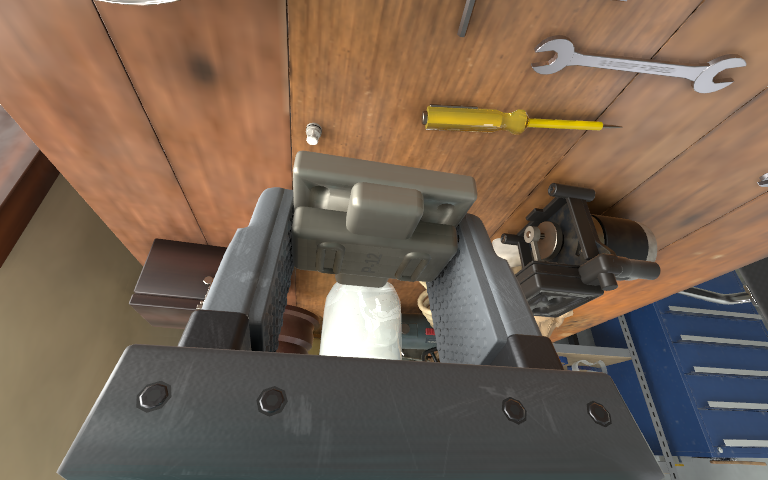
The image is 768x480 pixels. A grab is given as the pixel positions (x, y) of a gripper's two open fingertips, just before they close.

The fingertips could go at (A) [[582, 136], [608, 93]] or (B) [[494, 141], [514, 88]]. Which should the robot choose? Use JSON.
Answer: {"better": "B", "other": "off_balance"}

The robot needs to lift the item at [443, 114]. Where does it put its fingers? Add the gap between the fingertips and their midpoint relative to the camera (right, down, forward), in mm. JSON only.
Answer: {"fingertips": [[509, 138], [530, 93]], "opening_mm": 35, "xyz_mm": [87, -79, 225]}

